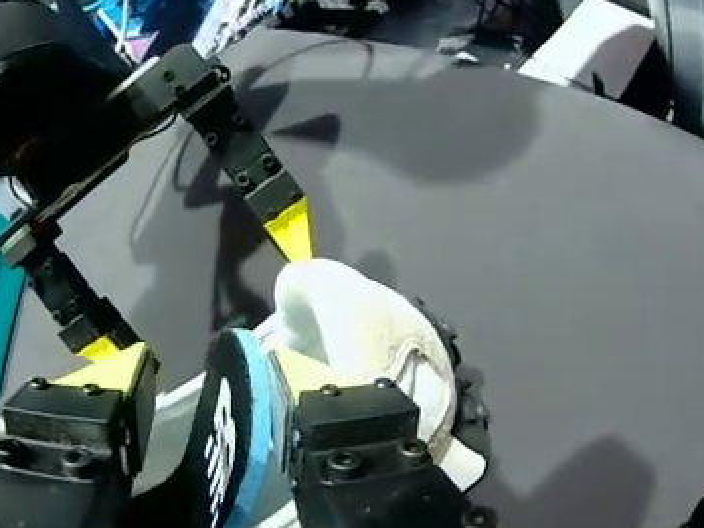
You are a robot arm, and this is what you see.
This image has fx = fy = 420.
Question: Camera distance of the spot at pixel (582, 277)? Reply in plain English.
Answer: From the lens, the spot at pixel (582, 277) is about 20.2 cm away.

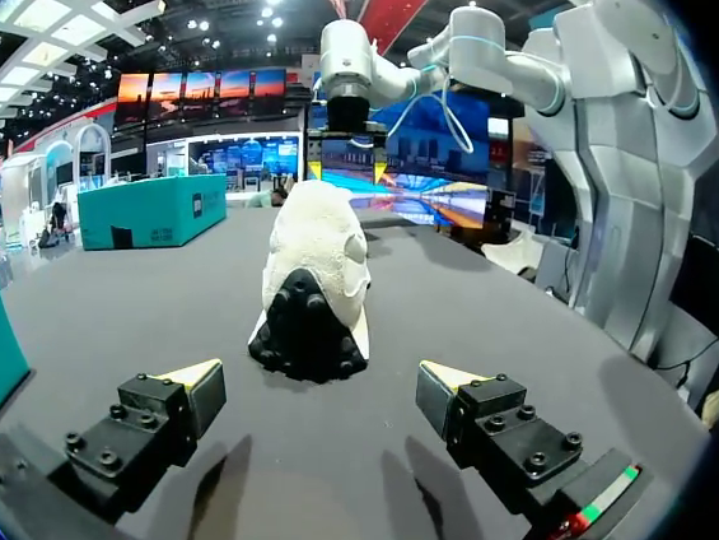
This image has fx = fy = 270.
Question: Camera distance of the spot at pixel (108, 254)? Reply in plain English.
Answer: From the lens, the spot at pixel (108, 254) is about 37.2 cm away.

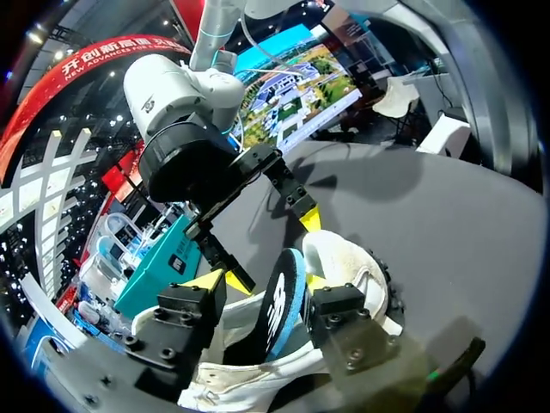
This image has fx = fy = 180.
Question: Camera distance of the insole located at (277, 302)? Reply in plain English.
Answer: From the lens, the insole located at (277, 302) is about 9.6 cm away.

